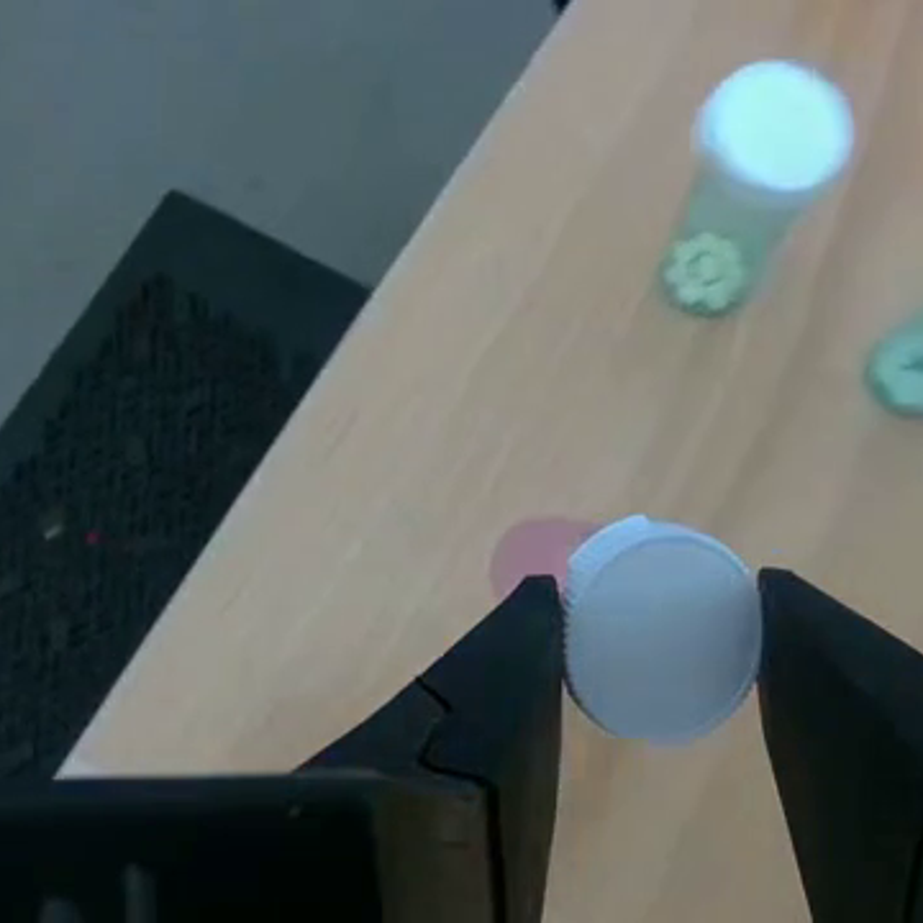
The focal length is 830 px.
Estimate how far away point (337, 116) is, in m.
1.18
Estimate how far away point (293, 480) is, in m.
0.18
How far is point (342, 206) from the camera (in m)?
1.15
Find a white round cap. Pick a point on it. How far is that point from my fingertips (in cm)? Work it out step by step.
Where the fingertips would meet: at (652, 614), depth ≈ 11.0 cm
White round cap: at (775, 119), depth ≈ 14.4 cm
Forward = object depth - fingertip depth = 14.4 - 11.0 = 3.4 cm
Right of the fingertips ≈ 2.5 cm
Down from the fingertips ≈ -8.0 cm
Straight-line distance = √(forward² + right² + down²) = √(3.4² + 2.5² + (-8.0)²) = 9.0 cm
